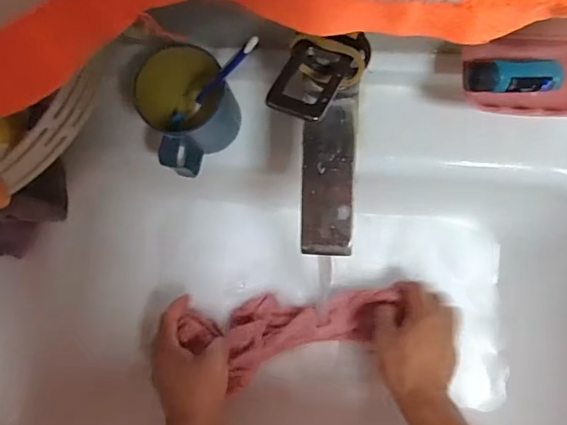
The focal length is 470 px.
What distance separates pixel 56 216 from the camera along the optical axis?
1.695 feet

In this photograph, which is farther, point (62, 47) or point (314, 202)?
point (314, 202)

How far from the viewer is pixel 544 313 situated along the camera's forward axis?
1.726 feet

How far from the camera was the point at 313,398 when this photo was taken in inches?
22.37

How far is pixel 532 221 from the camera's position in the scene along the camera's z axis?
539 millimetres

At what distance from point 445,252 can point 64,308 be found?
455mm

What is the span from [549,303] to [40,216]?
56.6 centimetres

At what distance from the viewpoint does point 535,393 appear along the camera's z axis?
52.2 cm

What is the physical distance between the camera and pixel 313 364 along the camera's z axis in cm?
57.8

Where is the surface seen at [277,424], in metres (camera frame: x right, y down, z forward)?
(-0.005, 0.243, 0.549)

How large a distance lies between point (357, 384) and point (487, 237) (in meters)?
0.245

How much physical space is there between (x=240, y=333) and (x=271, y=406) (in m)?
0.090

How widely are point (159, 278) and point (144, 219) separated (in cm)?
7.7

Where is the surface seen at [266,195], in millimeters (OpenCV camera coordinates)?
(-21, -21, 603)

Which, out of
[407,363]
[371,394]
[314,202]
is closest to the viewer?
[314,202]

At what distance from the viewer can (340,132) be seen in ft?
1.204

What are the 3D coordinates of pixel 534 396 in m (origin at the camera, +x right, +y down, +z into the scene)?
(0.284, 0.208, 0.522)

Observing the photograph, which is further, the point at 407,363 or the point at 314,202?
the point at 407,363

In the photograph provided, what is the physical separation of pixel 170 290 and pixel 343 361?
232 mm

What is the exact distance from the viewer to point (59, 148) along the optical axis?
1.365 ft

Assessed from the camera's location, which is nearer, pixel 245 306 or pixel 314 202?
pixel 314 202

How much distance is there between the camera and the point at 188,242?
0.596 metres

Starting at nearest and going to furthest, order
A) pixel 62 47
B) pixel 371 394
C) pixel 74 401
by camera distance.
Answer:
pixel 62 47 < pixel 74 401 < pixel 371 394
